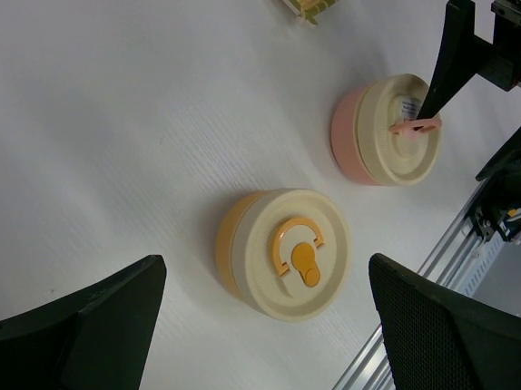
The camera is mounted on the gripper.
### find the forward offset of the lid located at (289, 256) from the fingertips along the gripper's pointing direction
For the fingertips to be even with the lid located at (289, 256), the arm must advance 8.6 cm.

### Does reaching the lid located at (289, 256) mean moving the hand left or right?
Relative to my fingers, the lid located at (289, 256) is on my right.

